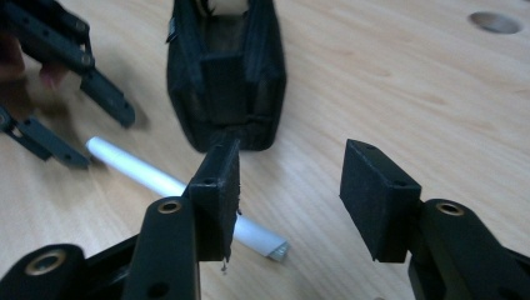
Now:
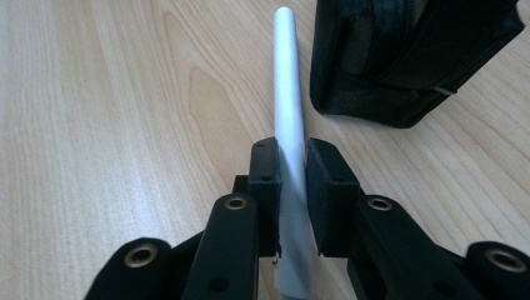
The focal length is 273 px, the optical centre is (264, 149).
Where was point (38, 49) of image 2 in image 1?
out of view
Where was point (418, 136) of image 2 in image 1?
[274, 153]
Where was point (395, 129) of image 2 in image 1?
[257, 152]
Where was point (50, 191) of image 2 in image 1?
out of view
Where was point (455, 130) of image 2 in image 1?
[301, 143]
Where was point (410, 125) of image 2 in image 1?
[266, 147]
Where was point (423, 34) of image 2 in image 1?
[212, 94]
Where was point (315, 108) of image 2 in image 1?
[195, 150]
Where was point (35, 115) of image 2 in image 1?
out of view
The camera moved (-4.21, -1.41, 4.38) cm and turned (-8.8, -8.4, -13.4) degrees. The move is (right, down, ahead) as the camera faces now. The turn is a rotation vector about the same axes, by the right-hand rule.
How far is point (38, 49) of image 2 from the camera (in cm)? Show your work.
Same point in image 1: out of view, so can't triangulate
Depth by eye ≈ 16.9 cm
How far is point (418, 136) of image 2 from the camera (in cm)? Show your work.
Same point in image 1: (274, 153)
Lens distortion: small
With the camera's turn undone = (274, 153) rotated by (8.8, 8.4, 13.4) degrees = (318, 118)
Shift in x = 318 - 418 = -100 px
Pixels from centre = 318 - 264 = 54 px
Depth = (focal length * move right - pixels from centre * move ahead) / shift = (273 * (-4.21) - 54 * 4.38) / (-100) = (-1149.33 - 236.52) / (-100) = -1385.85 / (-100) = 13.9 cm
